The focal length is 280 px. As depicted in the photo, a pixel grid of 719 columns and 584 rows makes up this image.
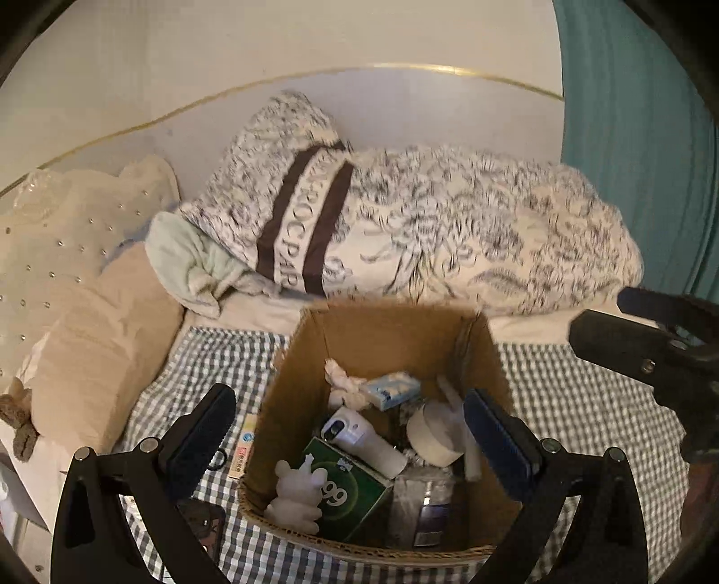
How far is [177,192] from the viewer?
1.257 meters

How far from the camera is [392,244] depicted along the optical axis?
0.464m

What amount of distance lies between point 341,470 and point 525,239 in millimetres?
542

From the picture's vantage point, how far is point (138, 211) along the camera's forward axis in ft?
3.244

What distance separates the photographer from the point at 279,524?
0.169m

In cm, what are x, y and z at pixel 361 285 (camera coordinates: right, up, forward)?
(2.2, 3.8, 47.7)

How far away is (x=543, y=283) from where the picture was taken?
459 millimetres

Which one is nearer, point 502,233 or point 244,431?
point 244,431

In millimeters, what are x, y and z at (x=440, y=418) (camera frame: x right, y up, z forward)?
(111, -134, 307)

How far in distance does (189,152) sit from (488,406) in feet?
5.330

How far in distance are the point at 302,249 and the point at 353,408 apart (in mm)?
275

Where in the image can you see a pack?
(244, 445)

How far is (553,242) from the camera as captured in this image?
484 millimetres

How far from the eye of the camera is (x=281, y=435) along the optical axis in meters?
0.255

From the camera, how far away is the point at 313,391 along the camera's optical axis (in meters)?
0.355

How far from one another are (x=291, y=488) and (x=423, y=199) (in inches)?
20.09

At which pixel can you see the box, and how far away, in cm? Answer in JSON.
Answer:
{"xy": [387, 332], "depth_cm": 36.1}

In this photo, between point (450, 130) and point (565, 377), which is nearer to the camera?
point (565, 377)
